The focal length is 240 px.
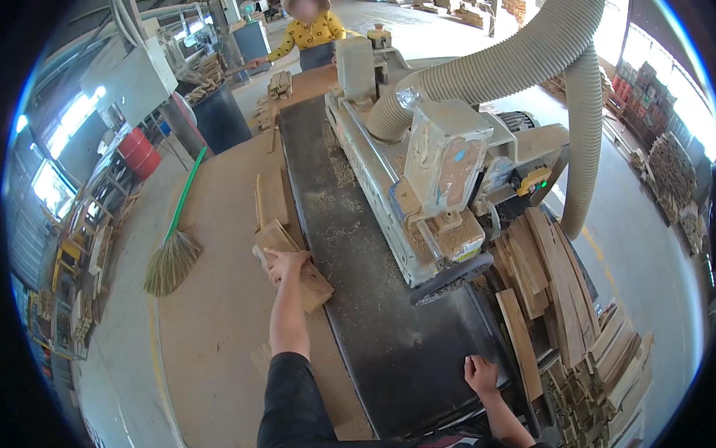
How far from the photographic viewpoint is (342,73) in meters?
0.746

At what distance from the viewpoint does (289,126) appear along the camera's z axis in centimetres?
117.5

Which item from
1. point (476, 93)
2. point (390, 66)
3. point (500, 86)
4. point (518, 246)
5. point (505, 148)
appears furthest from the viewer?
point (390, 66)

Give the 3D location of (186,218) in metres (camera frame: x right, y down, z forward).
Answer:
(-0.835, -0.019, 0.926)

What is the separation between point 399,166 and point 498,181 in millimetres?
314

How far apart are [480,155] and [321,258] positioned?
1.789ft

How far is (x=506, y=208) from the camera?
0.738 m

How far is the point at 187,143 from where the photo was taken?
4.153 ft

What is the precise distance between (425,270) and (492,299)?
246mm

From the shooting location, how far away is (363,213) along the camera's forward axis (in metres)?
0.798

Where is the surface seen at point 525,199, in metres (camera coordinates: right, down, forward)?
(0.659, -0.095, 0.754)

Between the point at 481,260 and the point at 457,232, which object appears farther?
the point at 457,232

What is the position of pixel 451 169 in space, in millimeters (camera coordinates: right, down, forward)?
(172, -101, 405)

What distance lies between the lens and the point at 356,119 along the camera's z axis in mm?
769

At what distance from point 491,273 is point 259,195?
35.61 inches

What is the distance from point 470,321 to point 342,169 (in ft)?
2.336

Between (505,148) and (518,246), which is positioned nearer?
(505,148)

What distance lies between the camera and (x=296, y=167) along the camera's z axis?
97.4 centimetres

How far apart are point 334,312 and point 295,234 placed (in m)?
0.314

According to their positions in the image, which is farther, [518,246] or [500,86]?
[518,246]

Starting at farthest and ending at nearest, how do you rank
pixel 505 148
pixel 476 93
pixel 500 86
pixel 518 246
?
pixel 518 246 → pixel 505 148 → pixel 476 93 → pixel 500 86

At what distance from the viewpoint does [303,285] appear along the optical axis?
659 mm

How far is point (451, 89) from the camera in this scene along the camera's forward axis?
0.447 m
